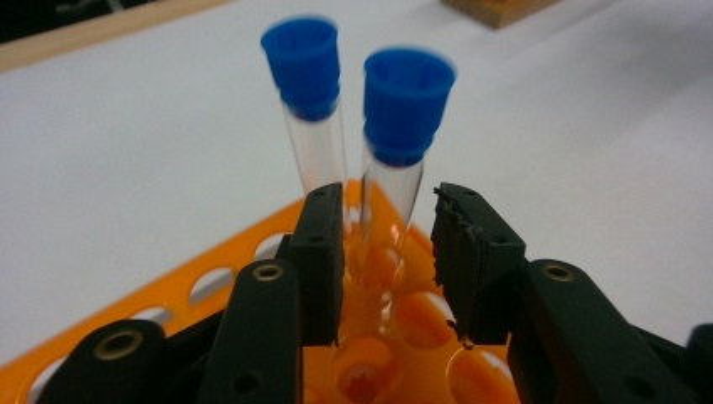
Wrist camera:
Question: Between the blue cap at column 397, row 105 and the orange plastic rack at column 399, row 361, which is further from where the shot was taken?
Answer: the orange plastic rack

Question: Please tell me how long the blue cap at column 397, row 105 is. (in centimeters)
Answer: about 2 centimeters

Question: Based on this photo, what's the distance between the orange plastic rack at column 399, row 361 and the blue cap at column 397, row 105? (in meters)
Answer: about 0.07 meters

